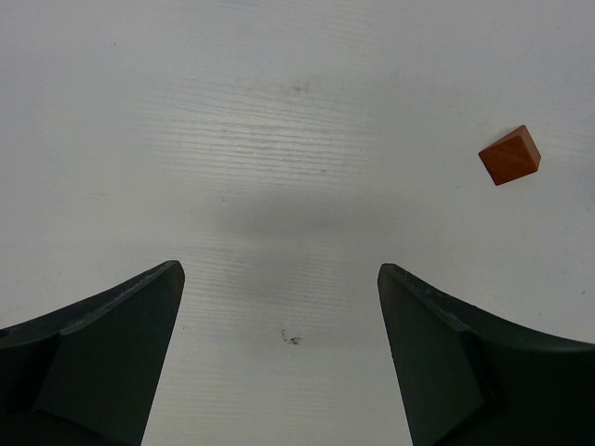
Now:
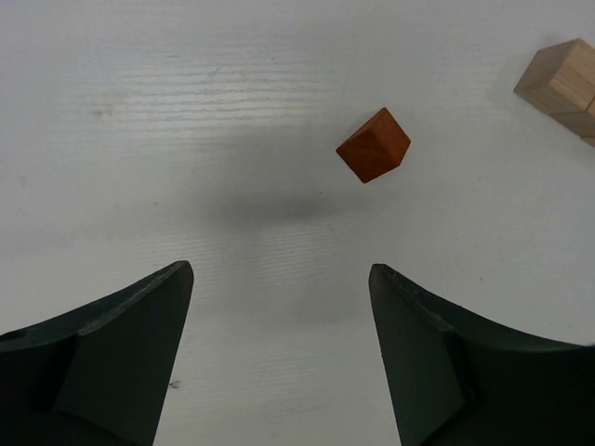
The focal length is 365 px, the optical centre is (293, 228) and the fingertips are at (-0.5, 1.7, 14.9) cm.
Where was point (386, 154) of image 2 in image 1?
[527, 159]
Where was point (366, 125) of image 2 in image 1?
[507, 137]
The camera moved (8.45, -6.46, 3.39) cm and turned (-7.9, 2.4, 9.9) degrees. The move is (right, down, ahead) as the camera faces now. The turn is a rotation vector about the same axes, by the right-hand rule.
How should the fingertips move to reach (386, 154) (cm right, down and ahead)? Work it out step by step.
In image 1: (527, 159)
Lens distortion: small
Without the rotation = (527, 159) rotated by (7.9, -2.4, -9.9) degrees = (496, 68)
Shift in x = 496 - 386 = 110 px
Pixels from centre = 496 - 293 = 203 px
Depth = (focal length · move right - pixels from centre · move ahead) / shift = (365 · 8.45 - 203 · 3.39) / 110 = (3084.25 - 688.17) / 110 = 2396.08 / 110 = 21.8 cm
Right of the camera = (x - centre x) · depth / focal length = (386 - 293) · 21.8 / 365 = 5.6 cm
Down from the camera = (y - centre y) · depth / focal length = (154 - 228) · 21.8 / 365 = -4.4 cm
From the fingertips = (right, down, depth) - fingertips = (5.6, -4.4, 21.8) - (-0.5, 1.7, 14.9) = (6.1, -6.1, 6.9) cm
Between the fingers? no
